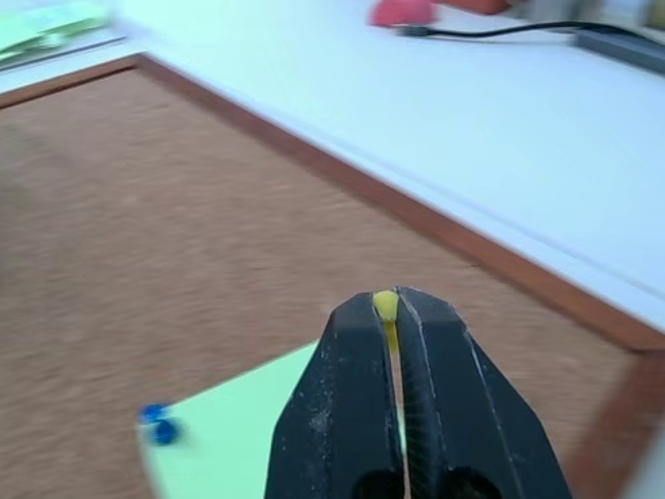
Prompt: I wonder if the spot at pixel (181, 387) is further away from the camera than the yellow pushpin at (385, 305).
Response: yes

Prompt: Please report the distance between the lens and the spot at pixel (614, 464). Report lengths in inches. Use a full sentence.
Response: The depth of the spot at pixel (614, 464) is 6.3 in.

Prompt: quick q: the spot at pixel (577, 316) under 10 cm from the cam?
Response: no

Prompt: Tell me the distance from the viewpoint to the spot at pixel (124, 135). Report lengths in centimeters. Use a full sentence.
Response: The spot at pixel (124, 135) lies at roughly 30.6 cm from the camera.

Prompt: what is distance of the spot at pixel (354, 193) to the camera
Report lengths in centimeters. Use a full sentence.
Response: In this image, the depth of the spot at pixel (354, 193) is roughly 26.8 cm.

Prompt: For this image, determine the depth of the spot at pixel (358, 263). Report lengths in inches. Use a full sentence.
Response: In camera coordinates, the spot at pixel (358, 263) has a depth of 9.0 in.

